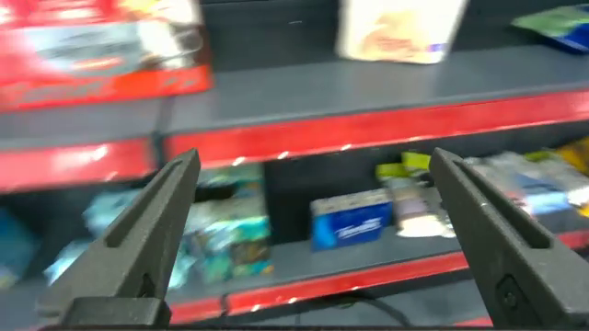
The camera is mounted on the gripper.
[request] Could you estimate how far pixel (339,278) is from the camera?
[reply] 647 mm
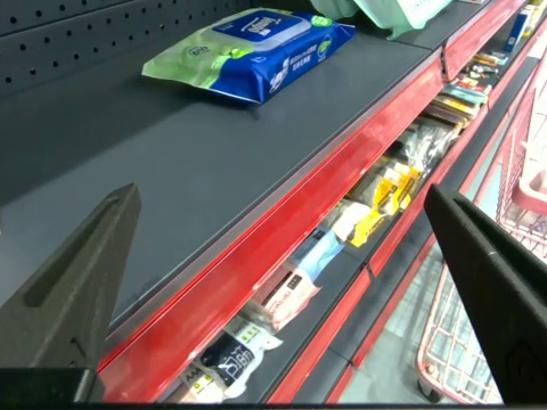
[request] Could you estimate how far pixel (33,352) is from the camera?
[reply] 66 mm
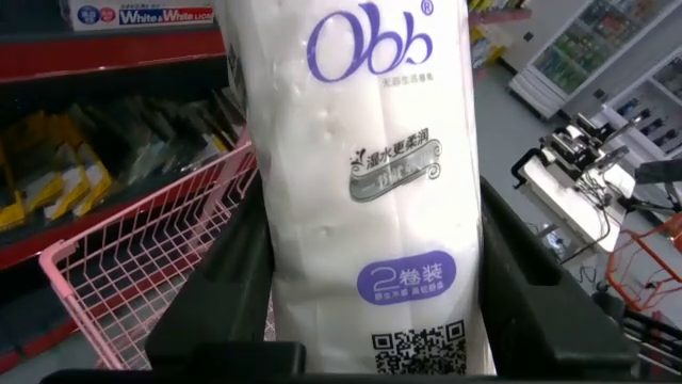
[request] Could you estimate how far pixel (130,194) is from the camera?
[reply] 800 mm
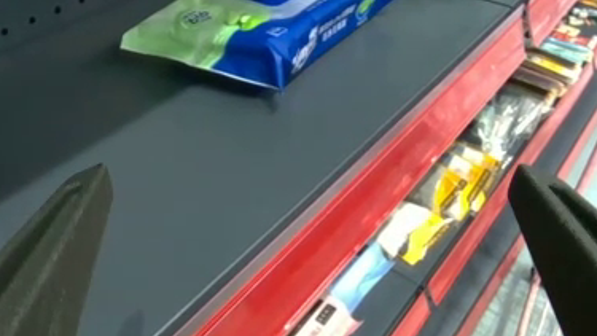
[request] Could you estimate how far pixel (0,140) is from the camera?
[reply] 319 mm
